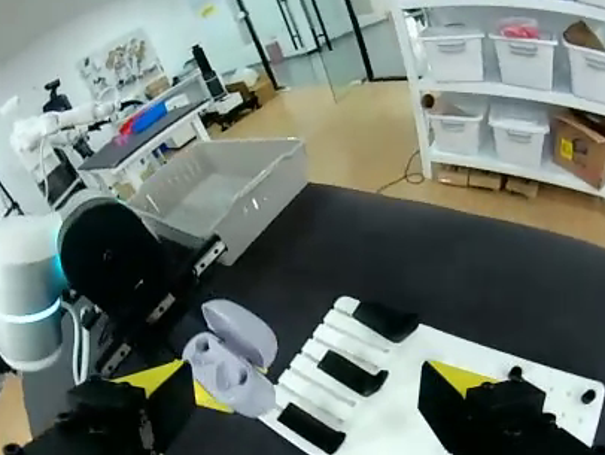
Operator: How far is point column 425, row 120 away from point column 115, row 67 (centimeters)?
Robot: about 432.2 cm
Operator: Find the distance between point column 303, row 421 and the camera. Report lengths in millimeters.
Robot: about 221 mm
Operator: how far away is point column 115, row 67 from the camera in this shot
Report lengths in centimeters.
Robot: about 356.0 cm
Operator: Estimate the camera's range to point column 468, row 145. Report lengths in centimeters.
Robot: about 144.1 cm
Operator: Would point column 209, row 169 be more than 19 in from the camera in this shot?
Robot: yes
